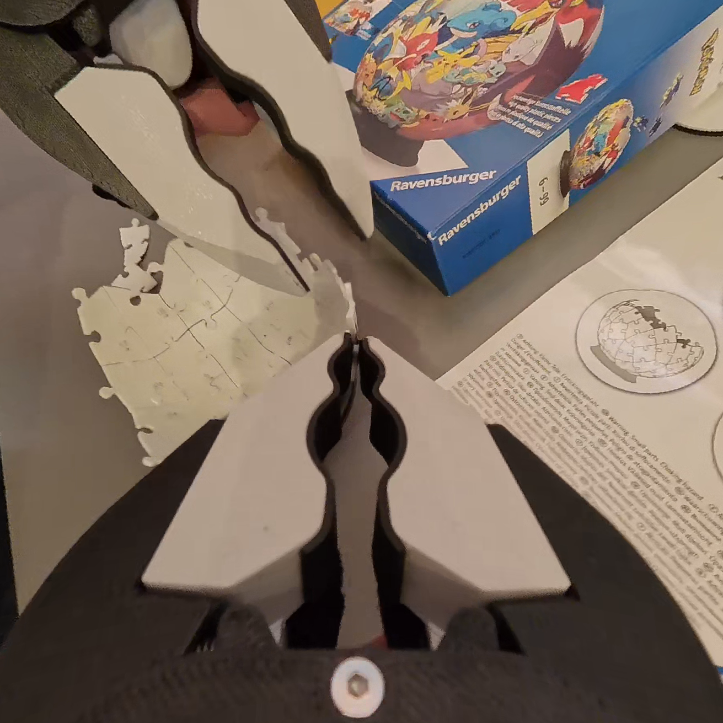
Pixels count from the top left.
Prompt: For this image, determine the depth of the spot at <536, 470>. (in centimetres) A rough figure will do. Use a full sentence.
Response: The spot at <536, 470> appears at a camera distance of 8 cm.

Prompt: Please tell me whether the spot at <569, 298> or the spot at <696, 625> is farther from the camera. Use a full sentence.
Response: Seen from the camera, of the spot at <569, 298> and the spot at <696, 625> the further one is the spot at <569, 298>.

Prompt: What is the distance between the camera and the spot at <369, 353>? (in centimetres) A rough figure will do. Use a full sentence.
Response: Looking through the camera, the spot at <369, 353> is about 12 cm away.

